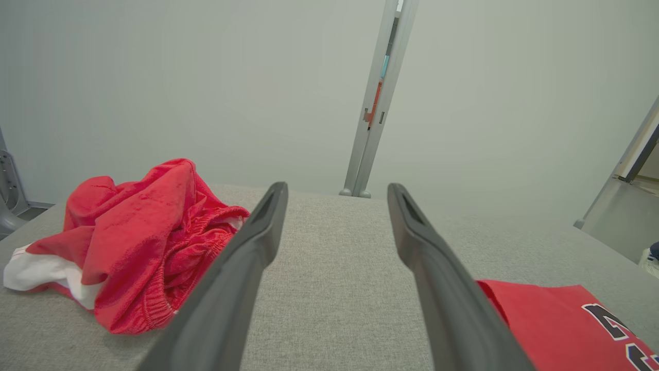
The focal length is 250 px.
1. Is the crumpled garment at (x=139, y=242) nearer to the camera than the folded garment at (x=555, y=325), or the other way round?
The crumpled garment
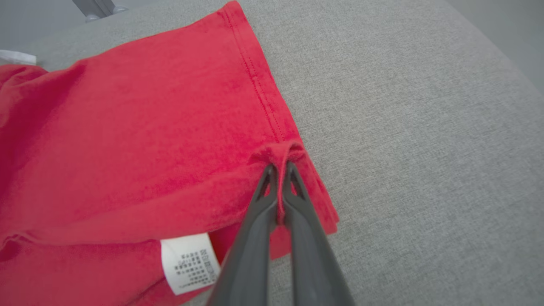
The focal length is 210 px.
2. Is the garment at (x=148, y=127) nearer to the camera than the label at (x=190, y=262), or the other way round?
The label
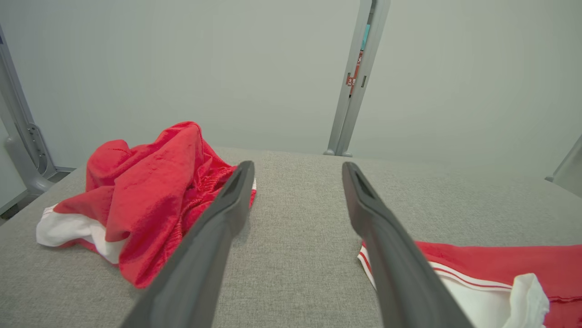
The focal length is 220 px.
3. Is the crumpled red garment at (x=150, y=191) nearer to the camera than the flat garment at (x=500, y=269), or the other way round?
The crumpled red garment
